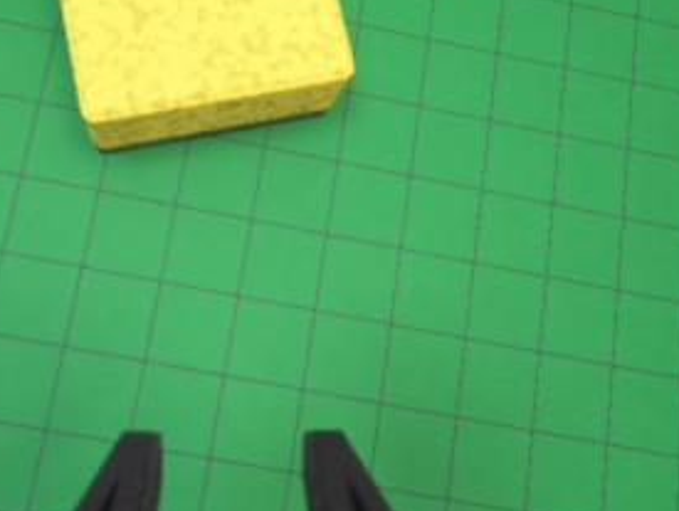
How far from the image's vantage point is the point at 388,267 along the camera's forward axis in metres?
0.214

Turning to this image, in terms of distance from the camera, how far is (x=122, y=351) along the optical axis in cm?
19.4

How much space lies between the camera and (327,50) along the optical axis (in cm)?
18.2

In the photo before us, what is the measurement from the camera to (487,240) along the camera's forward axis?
0.730 feet

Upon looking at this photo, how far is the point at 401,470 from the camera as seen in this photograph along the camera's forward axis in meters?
0.208

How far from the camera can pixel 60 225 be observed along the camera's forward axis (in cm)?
19.4
